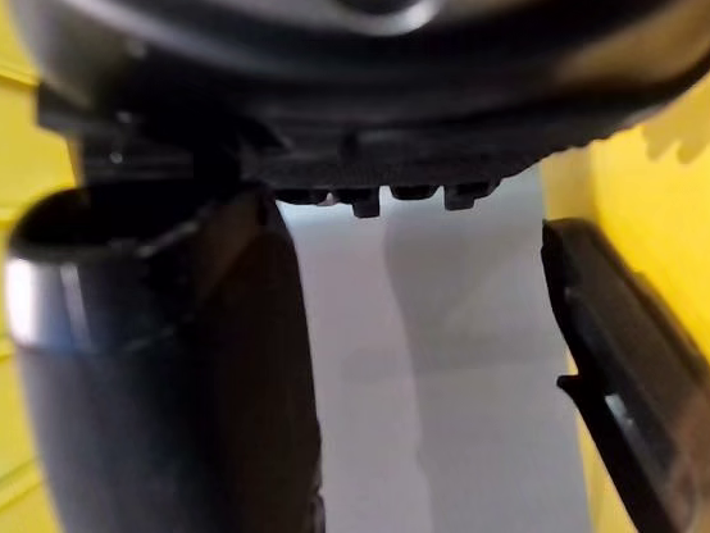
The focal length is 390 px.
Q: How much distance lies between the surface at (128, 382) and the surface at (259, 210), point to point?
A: 0.030 m
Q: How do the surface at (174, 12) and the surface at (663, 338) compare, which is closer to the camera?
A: The surface at (174, 12)
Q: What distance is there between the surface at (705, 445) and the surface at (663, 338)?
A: 0.020 m
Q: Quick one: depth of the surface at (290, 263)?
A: 0.065 m
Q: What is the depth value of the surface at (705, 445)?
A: 0.070 m
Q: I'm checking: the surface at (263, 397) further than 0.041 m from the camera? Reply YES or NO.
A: YES
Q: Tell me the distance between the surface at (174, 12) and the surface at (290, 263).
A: 0.038 m
